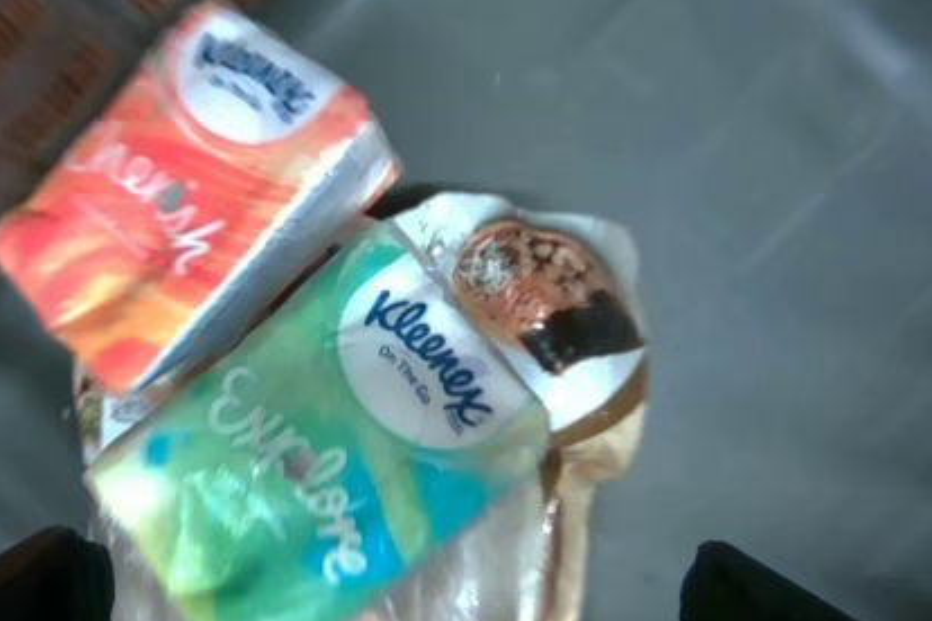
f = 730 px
Q1. Determine if the end effector, advanced 0.14 meters along its pointing direction, would still be short of the orange Kleenex tissue pack at pixel (235, 156). Answer yes or no.
A1. No

Q2. How far is the green-and-white Kleenex pack at pixel (334, 448) from my fingertips? Reply in plain English.
A2. Around 0.037 meters, I'd say.

Q3. Up or down, in the image from the gripper's camera, to point the fingers at the orange Kleenex tissue pack at pixel (235, 156)? Reply in plain English.
A3. Shift up, then it points at the orange Kleenex tissue pack at pixel (235, 156).

